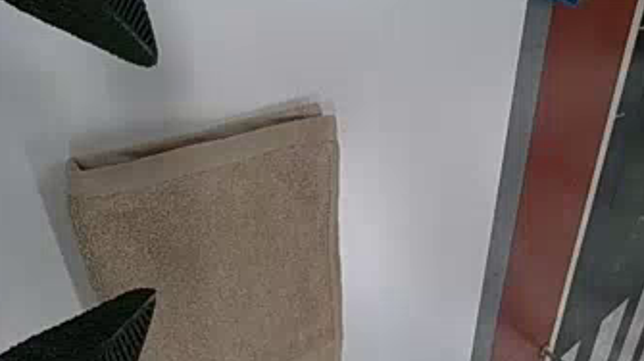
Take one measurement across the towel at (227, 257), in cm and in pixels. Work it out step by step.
True size ≈ 18.8 cm
Endpoints: (87, 261), (336, 255)
Apparent size = sqrt((336 - 87)^2 + (261 - 255)^2) = 249 px
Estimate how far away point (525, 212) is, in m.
2.264
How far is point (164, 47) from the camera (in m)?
0.243
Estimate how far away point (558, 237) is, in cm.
264.4
